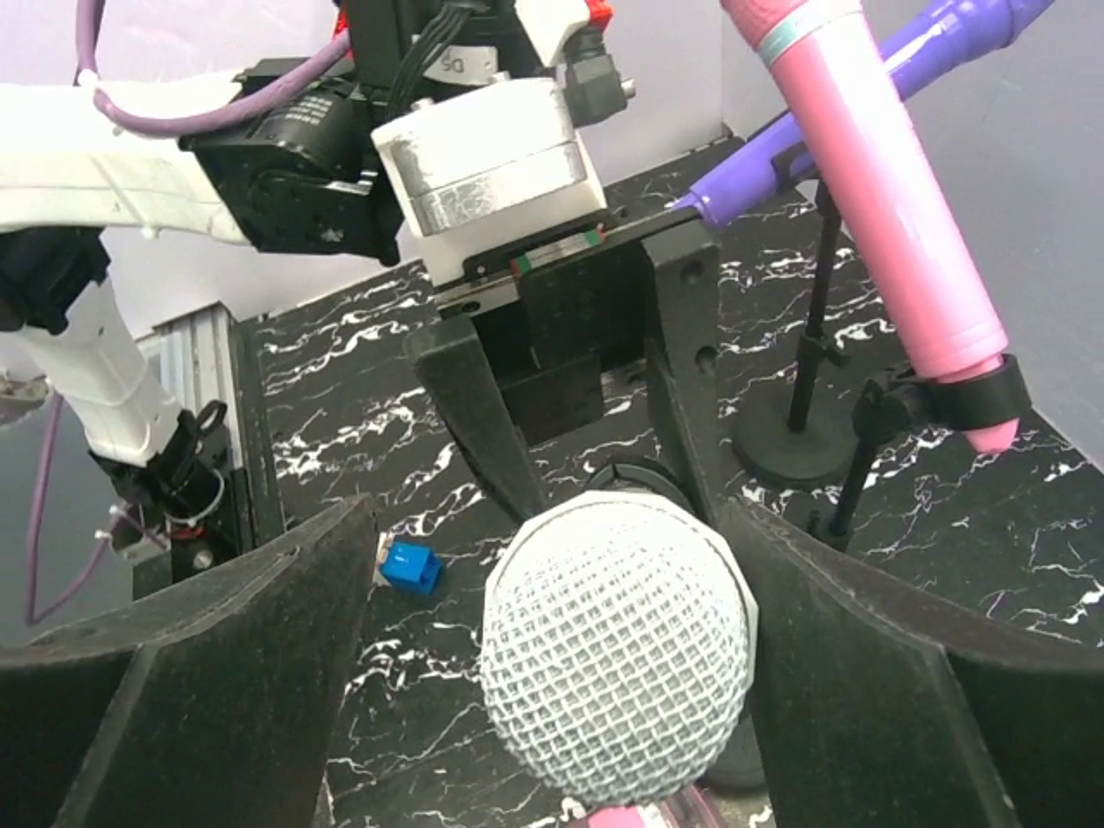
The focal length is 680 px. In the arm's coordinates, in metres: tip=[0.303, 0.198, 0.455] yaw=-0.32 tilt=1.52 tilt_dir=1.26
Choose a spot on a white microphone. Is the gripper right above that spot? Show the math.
White microphone: at (623, 611)
Spot straight below the gripper: (645, 808)
Offset right in the picture ≈ 0.018 m, after correcting for the viewing angle (in raw pixels, the point is left of the landing spot)
Offset up in the picture ≈ -0.034 m, after correcting for the viewing angle (in raw pixels, the point is above the landing spot)
Picture right, in the arm's axes = (cos(yaw), sin(yaw)) = (cos(-0.32), sin(-0.32)) = (0.949, -0.315)
Picture up, in the arm's axes = (-sin(yaw), cos(yaw)) = (0.315, 0.949)
Move = offset right × picture right + offset up × picture up = 0.018 × (0.949, -0.315) + (-0.034) × (0.315, 0.949) = (0.006, -0.038) m
Target = tip + move = (0.303, 0.198) + (0.006, -0.038) = (0.309, 0.160) m
Distance to move = √(0.006² + (-0.038)²) = 0.038 m
Lined up (within 0.02 m)? 0.038 ≥ 0.02, so no
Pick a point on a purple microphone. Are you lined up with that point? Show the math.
Purple microphone: at (956, 33)
Spot straight below the gripper: (645, 808)
Offset right in the picture ≈ 0.210 m
Offset up in the picture ≈ 0.309 m
Picture right, in the arm's axes = (cos(yaw), sin(yaw)) = (cos(-0.32), sin(-0.32)) = (0.949, -0.315)
Picture up, in the arm's axes = (-sin(yaw), cos(yaw)) = (0.315, 0.949)
Move = offset right × picture right + offset up × picture up = 0.210 × (0.949, -0.315) + 0.309 × (0.315, 0.949) = (0.297, 0.227) m
Target = tip + move = (0.303, 0.198) + (0.297, 0.227) = (0.600, 0.425) m
Distance to move = √(0.297² + 0.227²) = 0.374 m
Lined up (within 0.02 m)? 0.374 ≥ 0.02, so no
